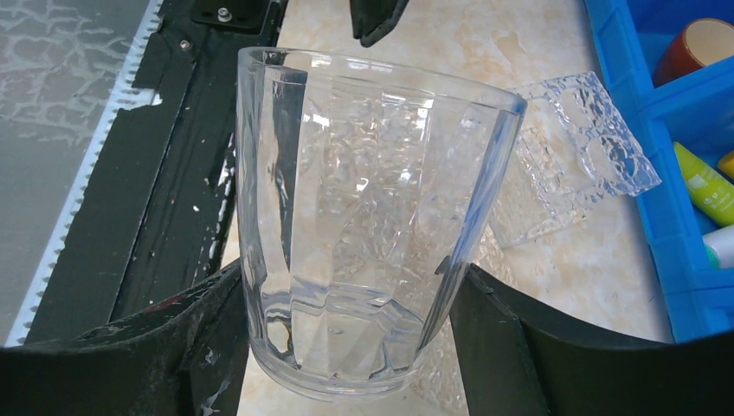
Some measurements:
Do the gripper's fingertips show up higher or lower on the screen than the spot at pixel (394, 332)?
higher
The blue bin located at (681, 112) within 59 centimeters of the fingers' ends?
yes
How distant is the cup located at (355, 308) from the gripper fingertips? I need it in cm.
roughly 5.2 centimeters
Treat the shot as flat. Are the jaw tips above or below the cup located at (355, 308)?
above
